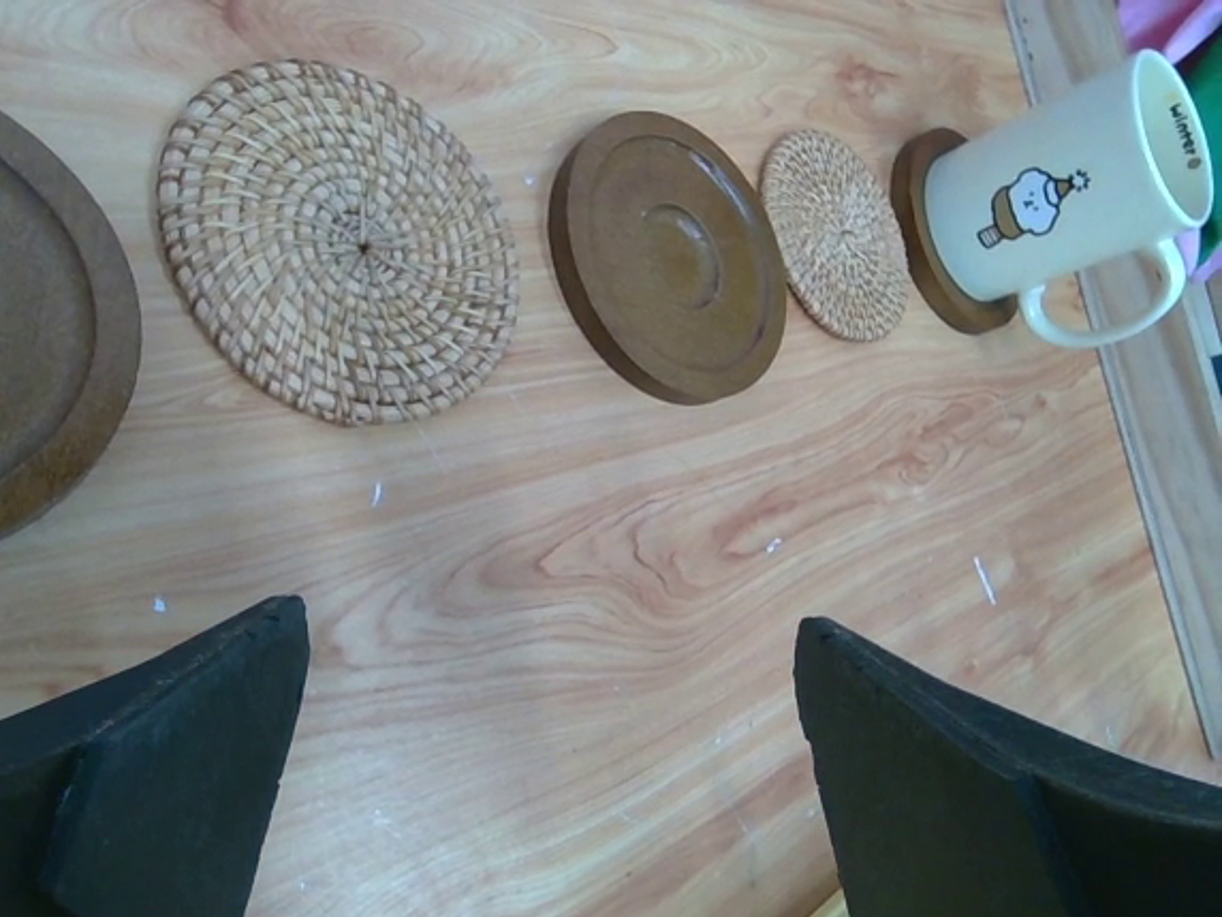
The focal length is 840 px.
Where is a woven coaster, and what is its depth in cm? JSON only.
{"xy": [340, 244], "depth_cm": 23.4}
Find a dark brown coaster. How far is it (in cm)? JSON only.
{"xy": [962, 311], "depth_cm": 42.7}
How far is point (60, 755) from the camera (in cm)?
7.8
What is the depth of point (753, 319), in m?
0.326
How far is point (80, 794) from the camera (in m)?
0.079
